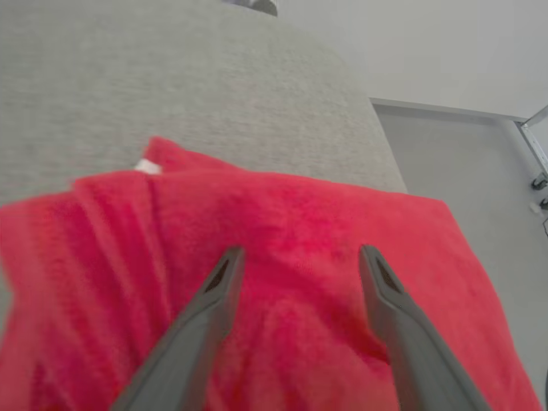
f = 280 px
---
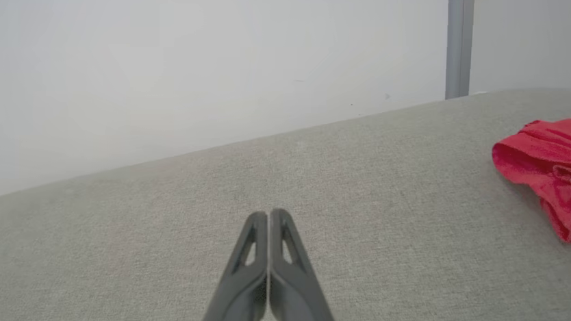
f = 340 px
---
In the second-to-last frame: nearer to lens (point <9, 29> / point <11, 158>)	Point <11, 158>.
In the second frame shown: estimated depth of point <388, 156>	14.1 inches.
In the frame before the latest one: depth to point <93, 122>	6.8 inches.
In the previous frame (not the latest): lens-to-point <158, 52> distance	8.7 inches.
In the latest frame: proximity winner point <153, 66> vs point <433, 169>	Point <433, 169>.
